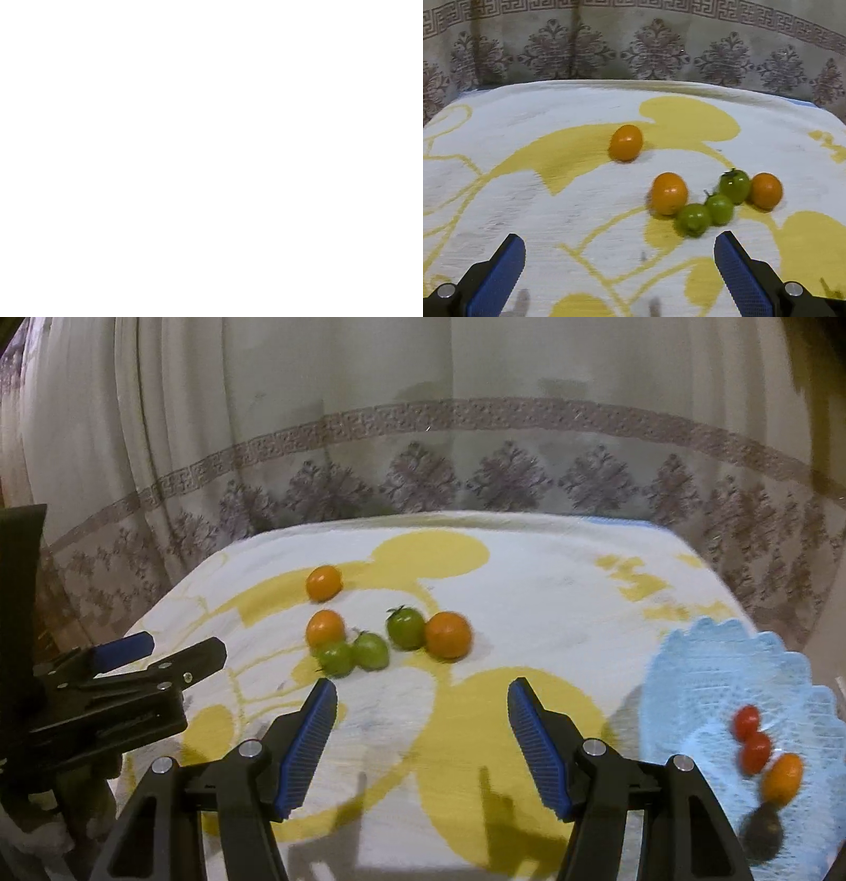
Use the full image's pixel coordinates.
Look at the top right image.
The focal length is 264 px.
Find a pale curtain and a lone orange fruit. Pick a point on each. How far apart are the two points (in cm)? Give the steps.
Pale curtain: at (623, 10), depth ≈ 40.9 cm
Lone orange fruit: at (625, 142), depth ≈ 28.3 cm
Offset in the image plane ≈ 24.8 cm
Depth offset = 40.9 − 28.3 = 12.6 cm
Straight-line distance = √(offset in the image plane² + depth offset²) = √(24.8² + 12.6²) = 27.8 cm
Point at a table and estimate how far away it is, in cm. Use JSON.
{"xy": [537, 223], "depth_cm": 21.8}
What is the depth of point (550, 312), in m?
0.161
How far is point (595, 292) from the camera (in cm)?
17.7
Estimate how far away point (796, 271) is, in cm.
18.8
